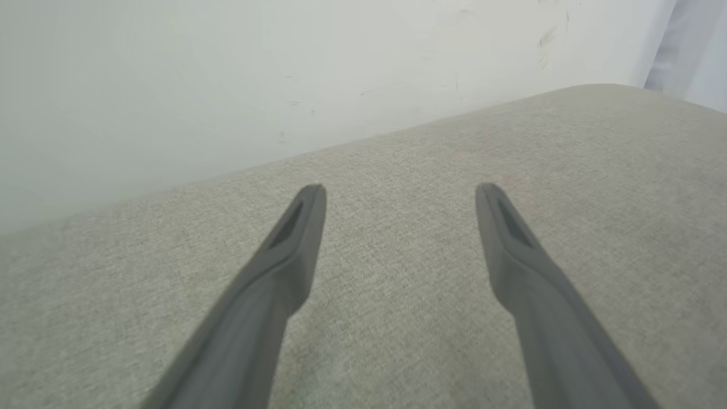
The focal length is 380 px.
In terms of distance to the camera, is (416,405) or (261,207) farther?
(261,207)

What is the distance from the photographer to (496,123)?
13.30 inches

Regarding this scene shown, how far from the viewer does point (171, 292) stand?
0.569 feet

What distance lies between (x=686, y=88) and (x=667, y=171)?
701 mm

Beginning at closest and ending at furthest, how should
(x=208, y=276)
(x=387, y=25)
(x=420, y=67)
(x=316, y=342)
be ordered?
(x=316, y=342), (x=208, y=276), (x=387, y=25), (x=420, y=67)

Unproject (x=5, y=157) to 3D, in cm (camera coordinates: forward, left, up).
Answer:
(32.7, 28.5, 3.8)

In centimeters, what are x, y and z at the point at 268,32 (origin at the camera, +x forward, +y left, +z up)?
(38.0, 9.6, 17.3)

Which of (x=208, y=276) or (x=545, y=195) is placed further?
(x=545, y=195)

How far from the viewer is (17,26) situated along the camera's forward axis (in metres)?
0.289

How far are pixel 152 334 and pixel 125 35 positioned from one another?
0.916ft

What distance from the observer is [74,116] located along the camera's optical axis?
0.337 meters

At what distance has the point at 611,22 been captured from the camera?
0.659 m

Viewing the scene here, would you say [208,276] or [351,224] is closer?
[208,276]

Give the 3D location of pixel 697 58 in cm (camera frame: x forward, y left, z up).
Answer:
(67.9, -69.9, 30.3)

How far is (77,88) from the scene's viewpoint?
32.7cm

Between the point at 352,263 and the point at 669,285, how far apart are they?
14.9 cm

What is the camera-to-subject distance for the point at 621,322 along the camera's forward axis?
0.148 meters

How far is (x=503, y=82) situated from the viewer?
0.600m

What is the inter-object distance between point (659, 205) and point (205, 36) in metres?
0.390

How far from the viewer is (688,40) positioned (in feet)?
2.246

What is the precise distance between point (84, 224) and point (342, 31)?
307mm

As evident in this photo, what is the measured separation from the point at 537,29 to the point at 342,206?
544 millimetres

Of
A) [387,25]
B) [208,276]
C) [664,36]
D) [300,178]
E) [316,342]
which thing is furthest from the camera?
[664,36]
